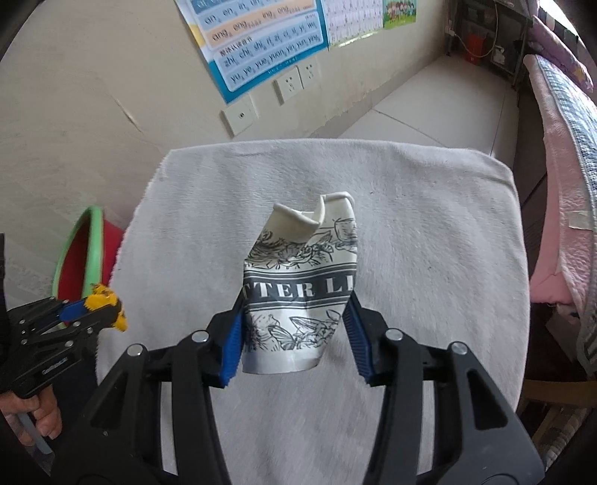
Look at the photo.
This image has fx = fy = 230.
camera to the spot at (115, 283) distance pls I'd say 250 millimetres.
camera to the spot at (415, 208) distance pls I'd say 216 millimetres.
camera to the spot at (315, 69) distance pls I'd say 575 millimetres.
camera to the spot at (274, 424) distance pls I'd say 156 millimetres.
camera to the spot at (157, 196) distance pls I'd say 301 millimetres.
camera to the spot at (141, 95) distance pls I'd say 308 millimetres.
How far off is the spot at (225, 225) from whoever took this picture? The spot at (225, 225) sits about 253 millimetres away.
